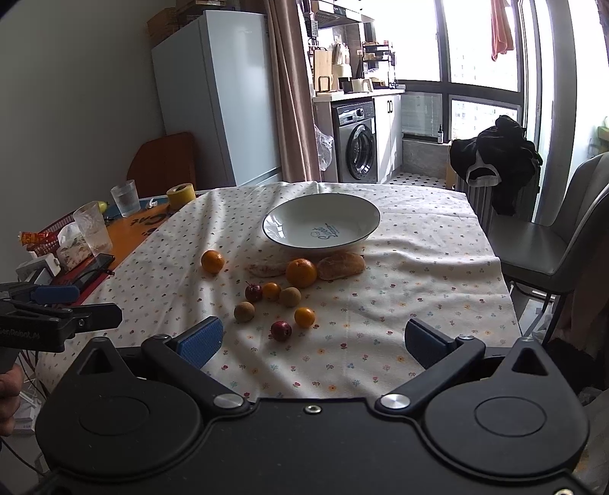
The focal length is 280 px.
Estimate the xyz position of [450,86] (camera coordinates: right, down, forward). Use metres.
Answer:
(1.355, -1.615, 2.206)

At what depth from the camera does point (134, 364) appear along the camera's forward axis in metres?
0.074

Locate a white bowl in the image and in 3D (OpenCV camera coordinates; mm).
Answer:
[321,227], at (16, -43, 531)

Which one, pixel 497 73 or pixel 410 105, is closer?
pixel 497 73

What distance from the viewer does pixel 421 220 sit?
1.714 feet

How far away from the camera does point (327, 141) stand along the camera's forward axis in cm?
166.3

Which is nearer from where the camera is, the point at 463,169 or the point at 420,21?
the point at 463,169

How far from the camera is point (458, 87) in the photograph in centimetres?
215.9

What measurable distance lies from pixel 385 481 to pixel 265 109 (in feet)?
4.797

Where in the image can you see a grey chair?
(560, 244)

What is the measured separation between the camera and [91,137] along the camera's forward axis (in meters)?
1.005

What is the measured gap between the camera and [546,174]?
3.116 feet

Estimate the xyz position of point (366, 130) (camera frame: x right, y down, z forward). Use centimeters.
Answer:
(42.3, -94.6, 205.3)

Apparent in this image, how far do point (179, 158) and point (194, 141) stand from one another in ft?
0.386

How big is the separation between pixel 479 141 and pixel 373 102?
1233 mm

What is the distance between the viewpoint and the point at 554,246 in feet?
2.807

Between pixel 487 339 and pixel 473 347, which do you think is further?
pixel 487 339

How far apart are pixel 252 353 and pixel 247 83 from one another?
1.243 meters

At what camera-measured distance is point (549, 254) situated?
82.6 cm
